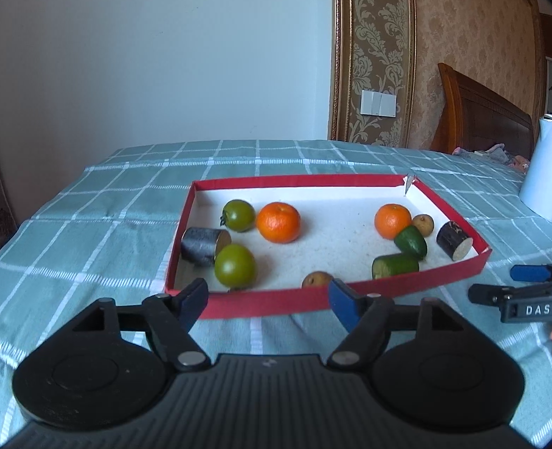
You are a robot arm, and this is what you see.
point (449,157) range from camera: 0.641 meters
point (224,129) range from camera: 0.811 meters
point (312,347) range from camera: 0.170 meters
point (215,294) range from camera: 0.166 meters
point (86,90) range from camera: 0.583 meters
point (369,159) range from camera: 0.542 meters
